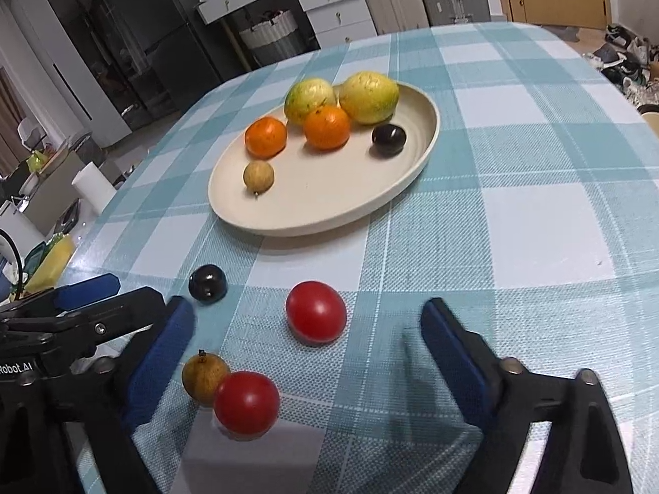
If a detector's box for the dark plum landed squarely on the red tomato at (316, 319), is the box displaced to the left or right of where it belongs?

Right

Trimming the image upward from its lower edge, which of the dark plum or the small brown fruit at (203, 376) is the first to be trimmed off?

The small brown fruit

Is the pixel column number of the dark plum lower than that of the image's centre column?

Yes

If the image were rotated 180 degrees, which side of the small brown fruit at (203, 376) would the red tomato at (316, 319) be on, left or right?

Left

